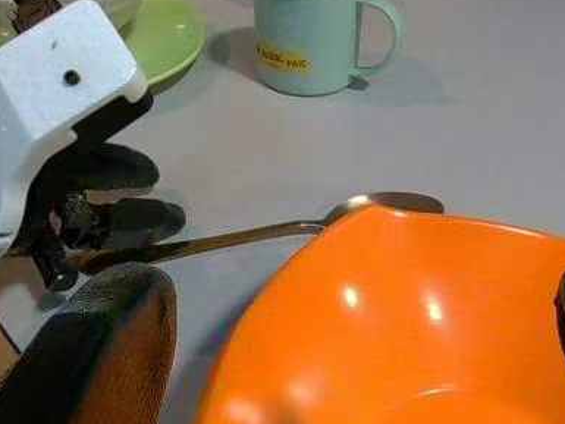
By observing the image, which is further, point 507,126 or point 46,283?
point 507,126

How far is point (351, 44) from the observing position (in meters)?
0.40

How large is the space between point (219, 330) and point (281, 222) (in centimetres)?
7.9

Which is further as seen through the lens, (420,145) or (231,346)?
(420,145)

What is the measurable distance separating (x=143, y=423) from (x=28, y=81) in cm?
15.2

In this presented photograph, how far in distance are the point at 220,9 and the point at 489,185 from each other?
0.977 ft

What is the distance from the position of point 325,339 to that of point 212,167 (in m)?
0.16

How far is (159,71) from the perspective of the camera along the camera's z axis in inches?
16.15

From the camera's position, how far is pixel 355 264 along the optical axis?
0.22 metres

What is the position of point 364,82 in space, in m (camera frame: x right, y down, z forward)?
(0.058, -0.092, 0.424)

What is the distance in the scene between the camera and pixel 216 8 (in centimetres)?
52.0

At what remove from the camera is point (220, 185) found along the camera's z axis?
0.34 meters

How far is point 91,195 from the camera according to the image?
27.9cm

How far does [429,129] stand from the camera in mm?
377

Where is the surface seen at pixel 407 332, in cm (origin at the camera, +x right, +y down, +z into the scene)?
(4.8, 4.6, 22.4)

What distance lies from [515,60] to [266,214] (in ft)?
0.85

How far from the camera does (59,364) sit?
2.66 inches

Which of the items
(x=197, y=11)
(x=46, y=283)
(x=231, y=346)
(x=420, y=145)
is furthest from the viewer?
(x=197, y=11)

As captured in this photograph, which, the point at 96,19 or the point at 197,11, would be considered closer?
the point at 96,19

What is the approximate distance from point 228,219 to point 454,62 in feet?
0.78

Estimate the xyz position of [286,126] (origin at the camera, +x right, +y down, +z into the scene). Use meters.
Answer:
(0.003, -0.054, 0.381)

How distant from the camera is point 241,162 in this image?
1.161 feet

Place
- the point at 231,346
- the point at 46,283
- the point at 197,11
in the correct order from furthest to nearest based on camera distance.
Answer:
1. the point at 197,11
2. the point at 46,283
3. the point at 231,346
